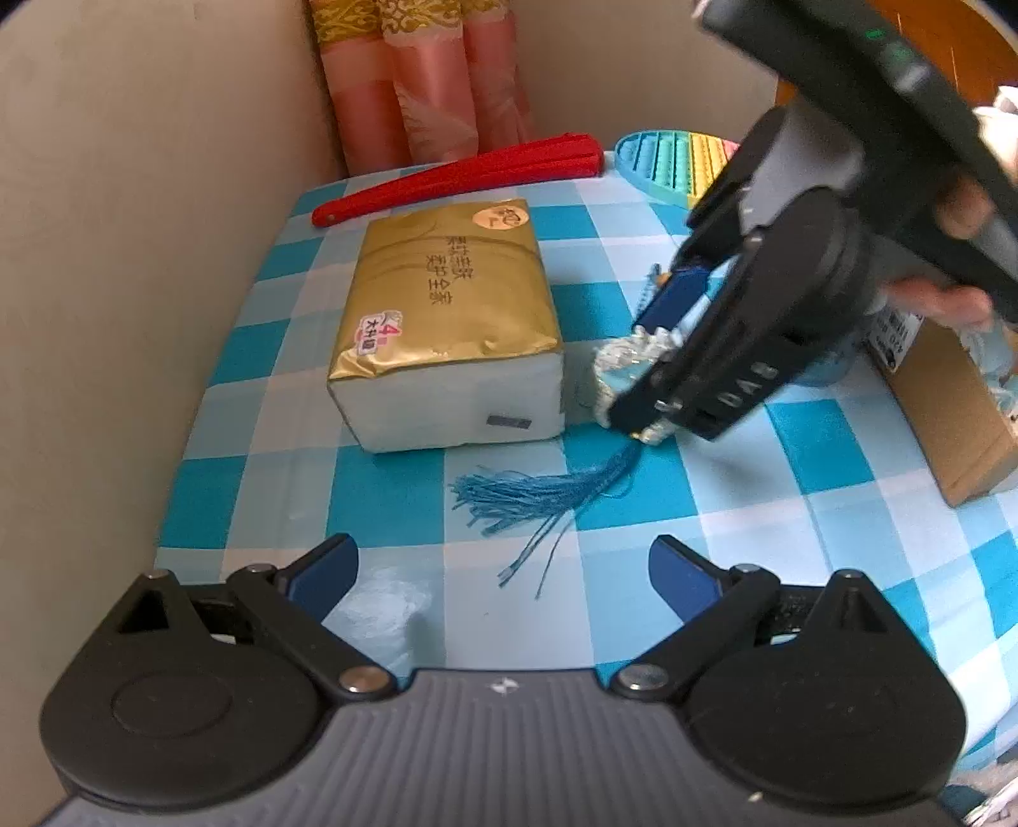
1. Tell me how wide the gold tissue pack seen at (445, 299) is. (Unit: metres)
~0.093 m.
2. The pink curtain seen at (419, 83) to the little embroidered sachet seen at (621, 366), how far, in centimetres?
~43.5 cm.
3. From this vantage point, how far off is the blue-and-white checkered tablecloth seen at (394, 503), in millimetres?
~211 mm.
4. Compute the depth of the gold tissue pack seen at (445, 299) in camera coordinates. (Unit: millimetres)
~198 mm.
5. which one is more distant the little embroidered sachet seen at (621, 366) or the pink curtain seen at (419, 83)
The pink curtain.
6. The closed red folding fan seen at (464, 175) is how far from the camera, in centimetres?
~38.3 cm.
